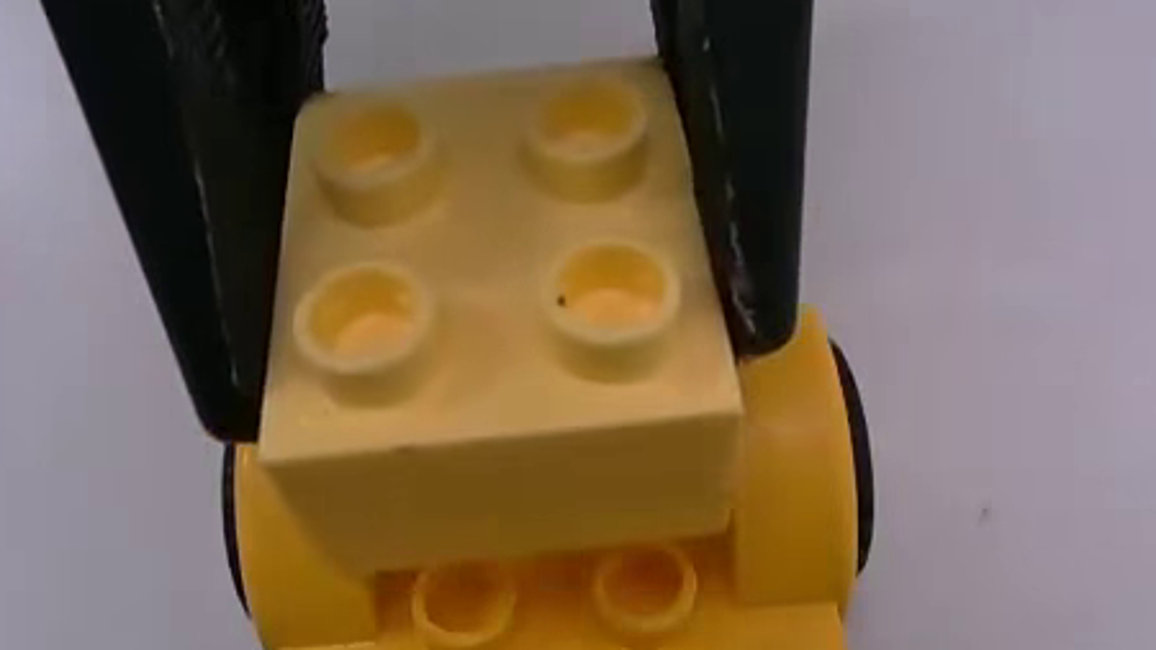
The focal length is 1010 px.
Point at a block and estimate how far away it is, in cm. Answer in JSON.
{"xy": [504, 363], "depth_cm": 7.1}
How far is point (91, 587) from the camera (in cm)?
11.9
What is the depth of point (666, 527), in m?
0.082
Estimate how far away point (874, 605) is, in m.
0.113
